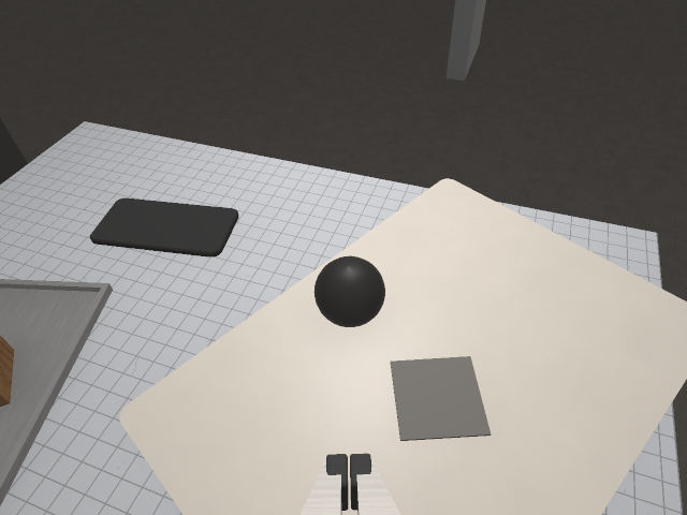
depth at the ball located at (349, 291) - 0.43 metres
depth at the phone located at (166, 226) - 0.57 metres
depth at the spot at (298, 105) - 2.59 metres
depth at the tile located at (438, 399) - 0.42 metres
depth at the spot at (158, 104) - 2.65 metres
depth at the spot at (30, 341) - 0.48 metres
